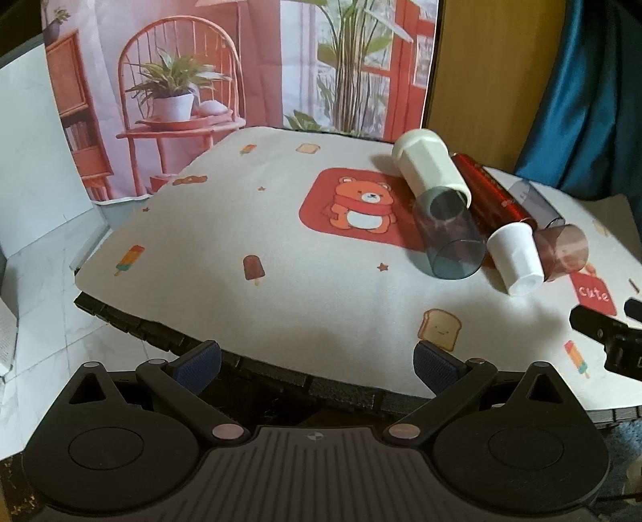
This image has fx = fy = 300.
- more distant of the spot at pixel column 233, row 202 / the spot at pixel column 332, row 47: The spot at pixel column 332, row 47.
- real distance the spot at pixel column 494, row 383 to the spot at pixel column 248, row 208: 36.5 cm.
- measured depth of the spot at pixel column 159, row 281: 29.6 cm.
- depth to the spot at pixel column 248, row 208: 39.1 cm.
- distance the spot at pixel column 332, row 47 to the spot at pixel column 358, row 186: 45.0 cm.
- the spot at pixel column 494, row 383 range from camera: 8.2 cm.
